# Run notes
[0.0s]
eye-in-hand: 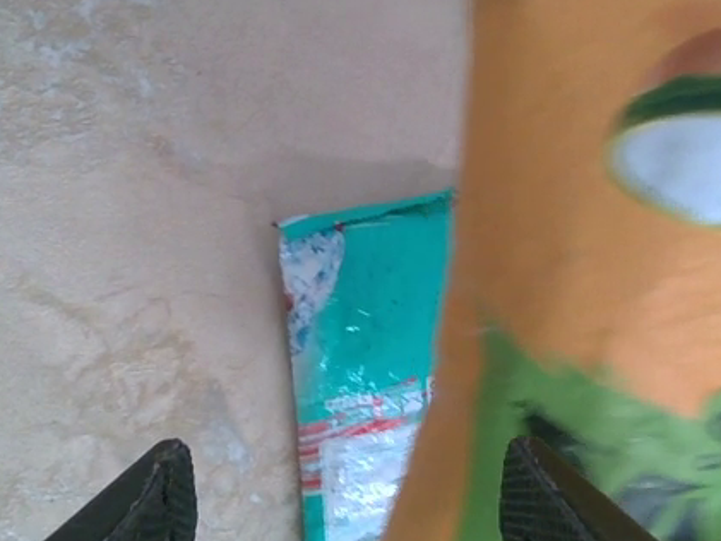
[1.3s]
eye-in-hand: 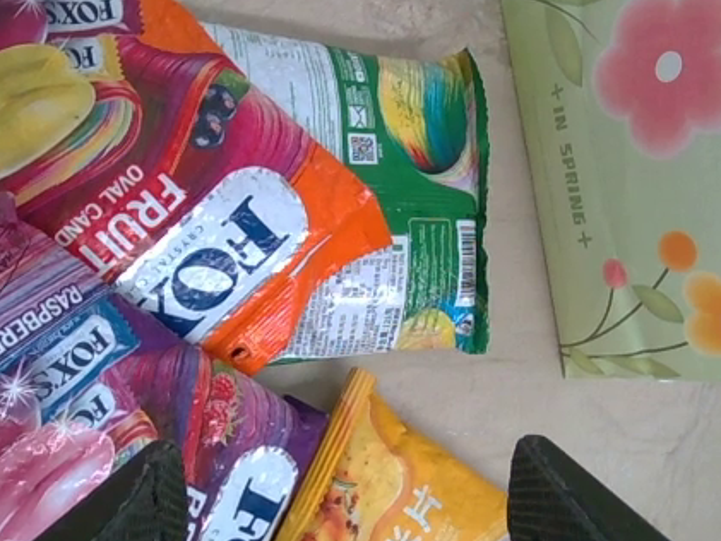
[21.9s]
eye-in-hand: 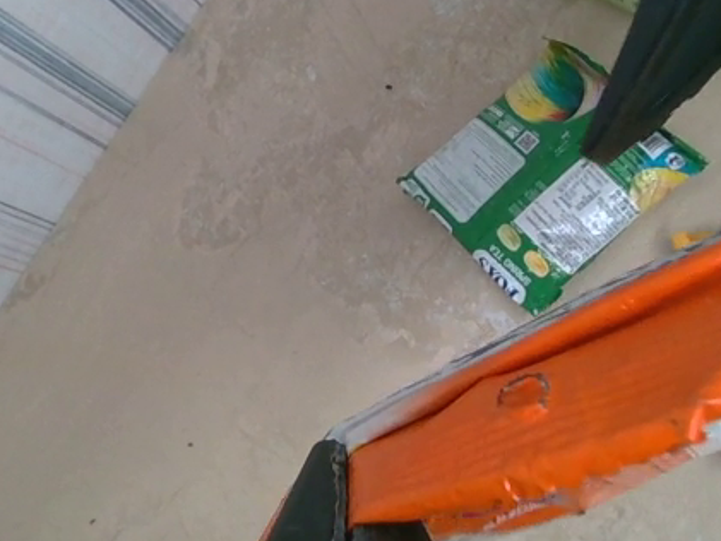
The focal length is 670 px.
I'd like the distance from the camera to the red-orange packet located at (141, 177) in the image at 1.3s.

19.5 centimetres

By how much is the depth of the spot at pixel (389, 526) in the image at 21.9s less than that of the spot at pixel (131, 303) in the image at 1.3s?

12.1 centimetres

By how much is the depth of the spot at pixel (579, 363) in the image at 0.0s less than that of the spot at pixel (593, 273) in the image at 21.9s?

31.5 centimetres

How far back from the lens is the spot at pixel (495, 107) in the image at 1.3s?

34.2 centimetres

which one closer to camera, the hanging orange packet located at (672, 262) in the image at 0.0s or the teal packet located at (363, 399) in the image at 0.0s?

the hanging orange packet

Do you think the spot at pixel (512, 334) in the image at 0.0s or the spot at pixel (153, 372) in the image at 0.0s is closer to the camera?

the spot at pixel (512, 334) in the image at 0.0s

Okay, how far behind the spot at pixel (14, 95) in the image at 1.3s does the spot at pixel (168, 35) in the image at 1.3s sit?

3.3 centimetres

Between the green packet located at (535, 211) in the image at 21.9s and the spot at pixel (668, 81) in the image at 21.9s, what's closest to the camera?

the spot at pixel (668, 81) in the image at 21.9s

